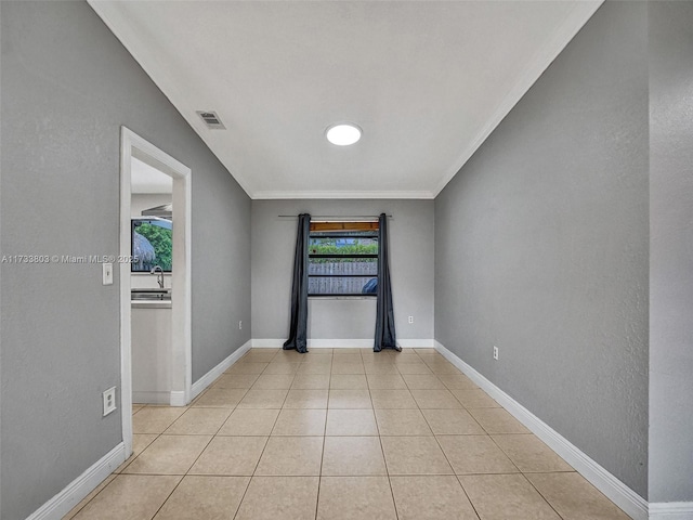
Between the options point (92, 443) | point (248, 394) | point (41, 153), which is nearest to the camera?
point (41, 153)

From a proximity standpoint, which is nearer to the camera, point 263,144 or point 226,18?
point 226,18

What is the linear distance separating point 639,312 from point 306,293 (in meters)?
3.61

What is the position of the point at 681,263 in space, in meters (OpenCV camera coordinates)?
(1.38, 0.02, 1.29)

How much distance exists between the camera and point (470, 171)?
3.22 meters

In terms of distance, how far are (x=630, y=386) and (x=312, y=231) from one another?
3868mm

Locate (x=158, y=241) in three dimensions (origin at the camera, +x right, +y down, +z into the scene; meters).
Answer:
(-2.65, -0.27, 4.42)

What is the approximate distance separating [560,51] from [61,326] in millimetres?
2942

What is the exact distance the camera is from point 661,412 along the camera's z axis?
1293 mm

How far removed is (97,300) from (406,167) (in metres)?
3.11

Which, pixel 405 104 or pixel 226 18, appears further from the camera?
pixel 405 104

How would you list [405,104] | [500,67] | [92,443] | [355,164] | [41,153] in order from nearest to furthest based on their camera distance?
[41,153] < [92,443] < [500,67] < [405,104] < [355,164]

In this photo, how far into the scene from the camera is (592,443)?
1590mm

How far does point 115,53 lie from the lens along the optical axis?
1.75m

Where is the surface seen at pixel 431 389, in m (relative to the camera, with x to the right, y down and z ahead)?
(0.80, 1.22, 2.95)

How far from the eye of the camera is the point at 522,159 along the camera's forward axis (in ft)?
7.29

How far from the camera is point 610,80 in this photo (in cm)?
148

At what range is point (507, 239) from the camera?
245 cm

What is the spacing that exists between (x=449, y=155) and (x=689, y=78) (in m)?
2.06

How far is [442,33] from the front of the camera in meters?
1.72

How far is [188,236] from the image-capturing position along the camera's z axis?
2.64 metres

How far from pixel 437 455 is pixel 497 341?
113 cm
